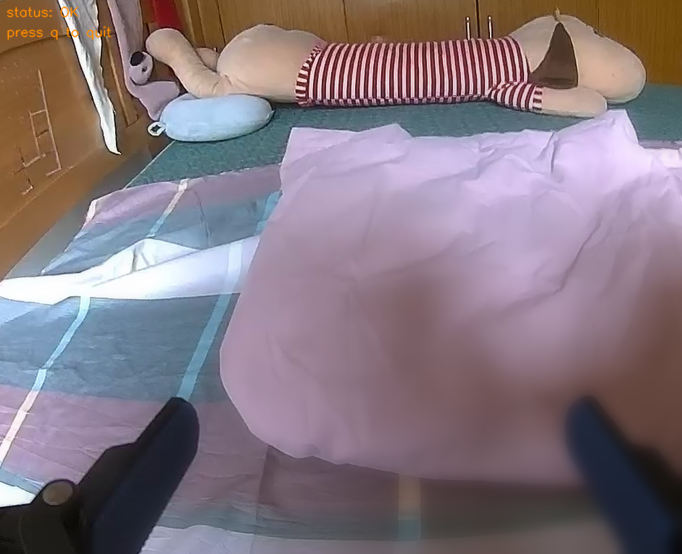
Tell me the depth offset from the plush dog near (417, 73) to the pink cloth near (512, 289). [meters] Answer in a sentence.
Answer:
My estimate is -0.660 metres.
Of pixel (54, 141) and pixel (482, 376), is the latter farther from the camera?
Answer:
No.
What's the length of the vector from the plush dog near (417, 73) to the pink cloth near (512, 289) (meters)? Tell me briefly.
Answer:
approx 0.814 metres
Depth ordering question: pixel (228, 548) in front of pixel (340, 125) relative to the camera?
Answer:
Yes.
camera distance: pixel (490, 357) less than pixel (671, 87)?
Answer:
Yes.
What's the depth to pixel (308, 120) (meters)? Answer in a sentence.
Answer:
The depth is 1.014 metres.
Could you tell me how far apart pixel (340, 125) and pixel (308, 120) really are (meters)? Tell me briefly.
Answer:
Around 0.115 metres, point to point.
